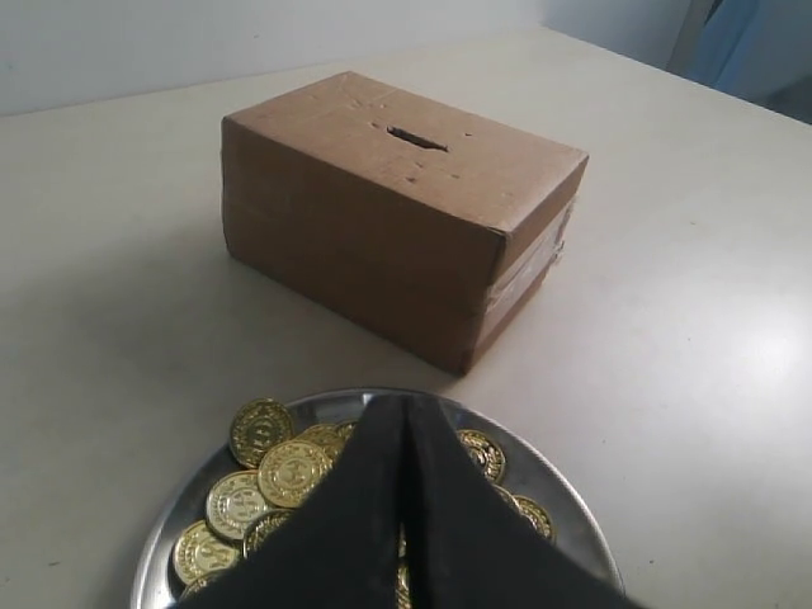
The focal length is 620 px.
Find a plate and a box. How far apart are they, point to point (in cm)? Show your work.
Plate: at (530, 476), depth ≈ 31.6 cm
Box: at (410, 212), depth ≈ 33.6 cm
Gap in the image plane ≈ 14.8 cm
Depth gap = 33.6 - 31.6 = 2.0 cm
Total distance = √(gap in the image plane² + depth gap²) = √(14.8² + 2.0²) = 14.9 cm
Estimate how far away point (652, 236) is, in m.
0.54
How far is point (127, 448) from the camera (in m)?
0.31
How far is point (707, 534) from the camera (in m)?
0.31
